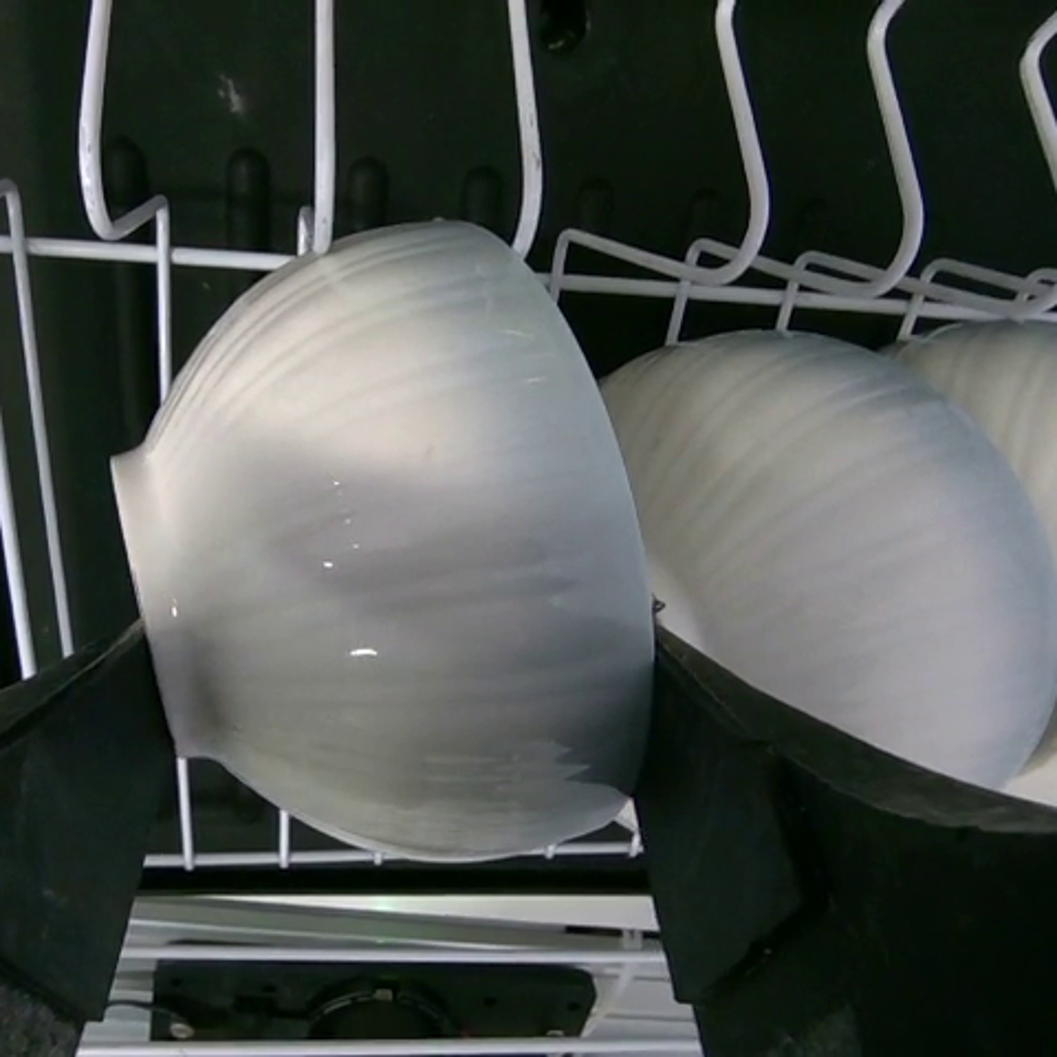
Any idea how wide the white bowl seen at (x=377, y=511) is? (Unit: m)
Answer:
0.069 meters
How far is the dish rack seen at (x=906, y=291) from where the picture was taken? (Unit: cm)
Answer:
22.3 centimeters
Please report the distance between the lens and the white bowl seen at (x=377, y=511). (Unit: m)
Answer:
0.111 meters
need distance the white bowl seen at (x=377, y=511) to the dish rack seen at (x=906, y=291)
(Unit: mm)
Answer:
182 millimeters
